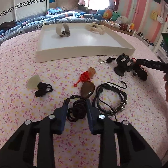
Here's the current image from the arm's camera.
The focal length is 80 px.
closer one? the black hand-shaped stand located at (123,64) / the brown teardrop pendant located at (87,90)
The brown teardrop pendant.
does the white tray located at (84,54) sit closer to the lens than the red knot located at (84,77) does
No.
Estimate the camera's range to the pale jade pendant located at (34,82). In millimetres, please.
136 mm.
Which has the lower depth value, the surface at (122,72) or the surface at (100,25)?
The surface at (122,72).
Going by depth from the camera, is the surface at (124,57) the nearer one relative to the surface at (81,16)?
Yes.
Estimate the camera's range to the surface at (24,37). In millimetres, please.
245 mm.
